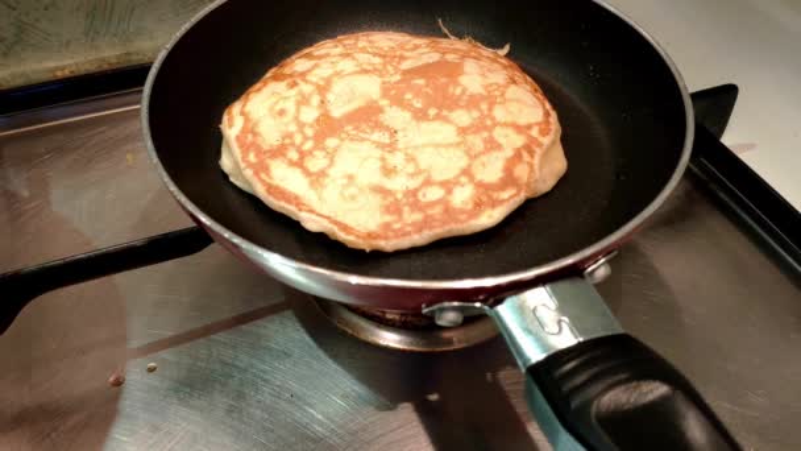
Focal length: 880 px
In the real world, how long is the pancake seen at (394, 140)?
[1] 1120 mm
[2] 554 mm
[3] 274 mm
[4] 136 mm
[4] 136 mm
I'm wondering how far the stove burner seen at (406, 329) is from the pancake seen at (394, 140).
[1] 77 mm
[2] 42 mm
[1] 77 mm
